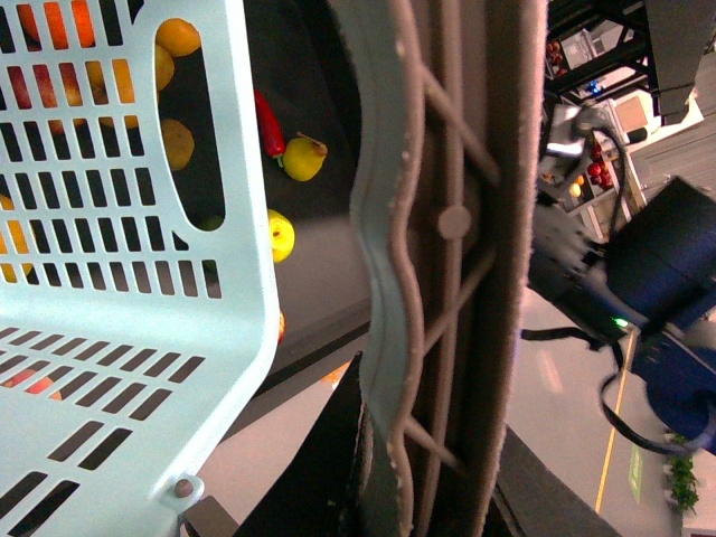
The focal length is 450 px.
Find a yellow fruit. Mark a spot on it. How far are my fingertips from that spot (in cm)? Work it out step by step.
Where the fingertips would meet: pixel (397, 367), depth ≈ 10.2 cm
Yellow fruit: pixel (304, 156), depth ≈ 70.3 cm
Forward = object depth − fingertip depth = 70.3 − 10.2 = 60.1 cm
Right of the fingertips ≈ -9.2 cm
Down from the fingertips ≈ -20.6 cm
Straight-line distance = √(forward² + right² + down²) = √(60.1² + (-9.2)² + (-20.6)²) = 64.2 cm
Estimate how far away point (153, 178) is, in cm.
25.2
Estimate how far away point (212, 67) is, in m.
0.213
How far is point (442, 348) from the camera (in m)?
0.066
